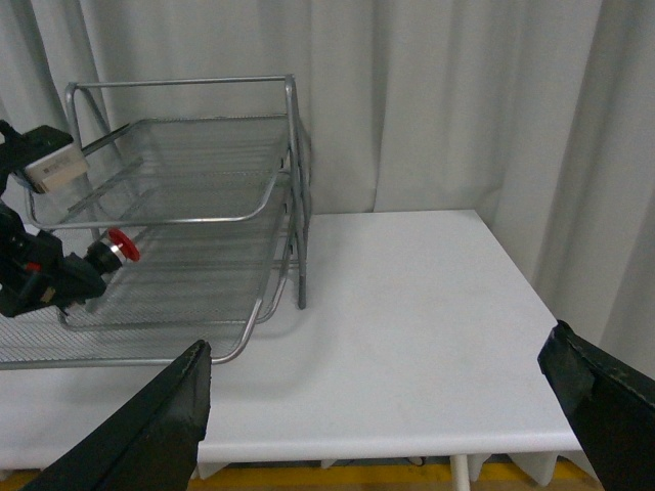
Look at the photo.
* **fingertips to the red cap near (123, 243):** 14.2 inches.
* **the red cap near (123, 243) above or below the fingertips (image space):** Above.
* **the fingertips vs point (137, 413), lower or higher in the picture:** Higher.
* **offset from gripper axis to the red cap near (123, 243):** Left 8.2 inches, down 4.8 inches.
